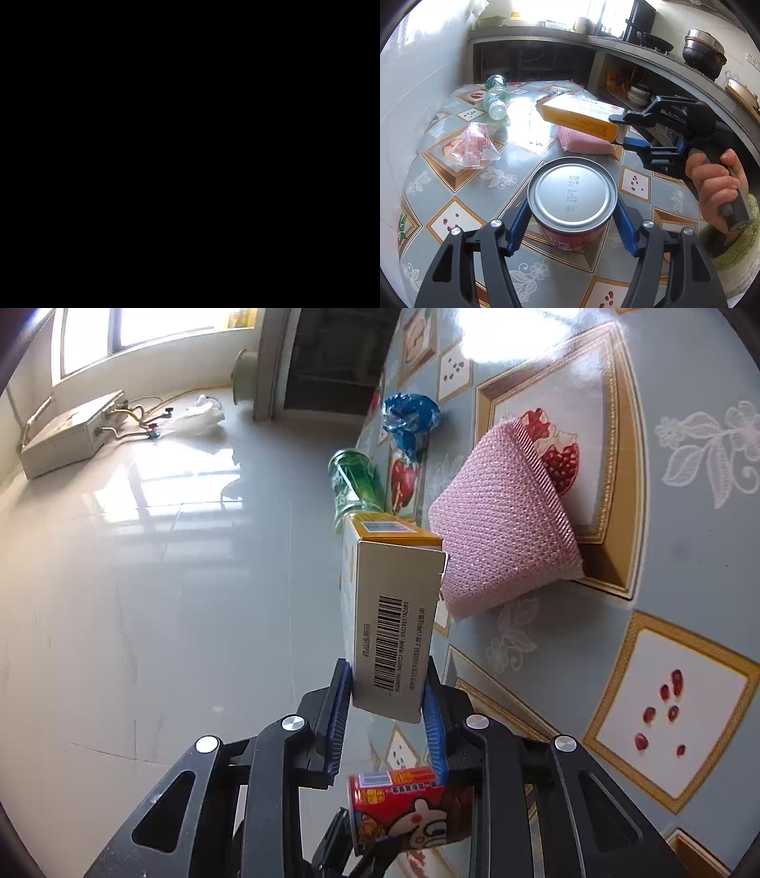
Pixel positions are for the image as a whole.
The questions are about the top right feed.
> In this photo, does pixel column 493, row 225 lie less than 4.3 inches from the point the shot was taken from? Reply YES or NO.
YES.
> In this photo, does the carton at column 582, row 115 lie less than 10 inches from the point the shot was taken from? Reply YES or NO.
YES.
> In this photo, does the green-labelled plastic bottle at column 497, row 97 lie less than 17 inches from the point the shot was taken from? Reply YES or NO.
YES.
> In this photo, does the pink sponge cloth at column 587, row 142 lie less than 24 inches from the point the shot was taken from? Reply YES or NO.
YES.
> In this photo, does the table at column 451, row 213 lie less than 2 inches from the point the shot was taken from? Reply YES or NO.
NO.
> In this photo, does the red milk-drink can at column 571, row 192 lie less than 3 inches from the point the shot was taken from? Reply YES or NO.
NO.
